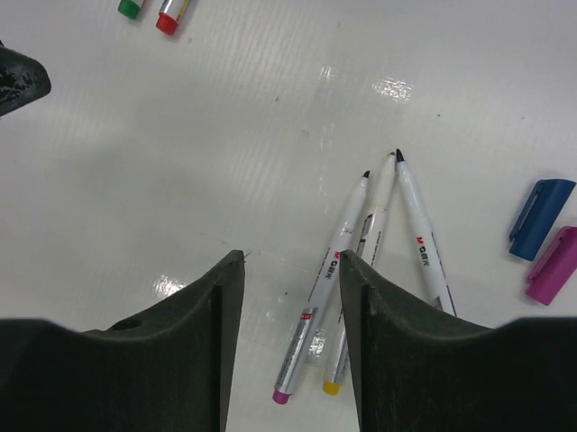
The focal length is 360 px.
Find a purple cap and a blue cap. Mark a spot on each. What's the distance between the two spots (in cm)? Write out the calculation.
Purple cap: pixel (554, 264), depth ~ 16.7 cm
Blue cap: pixel (538, 218), depth ~ 16.6 cm
Difference in the image plane ~ 2.4 cm
Depth difference = 16.7 - 16.6 = 0.1 cm
Straight-line distance = sqrt(difference in the image plane**2 + depth difference**2) = sqrt(2.4**2 + 0.1**2) = 2.4 cm
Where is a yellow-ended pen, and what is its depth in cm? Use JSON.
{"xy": [371, 233], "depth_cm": 17.8}
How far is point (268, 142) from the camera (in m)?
0.191
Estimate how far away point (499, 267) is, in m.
0.177
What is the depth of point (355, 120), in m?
0.184
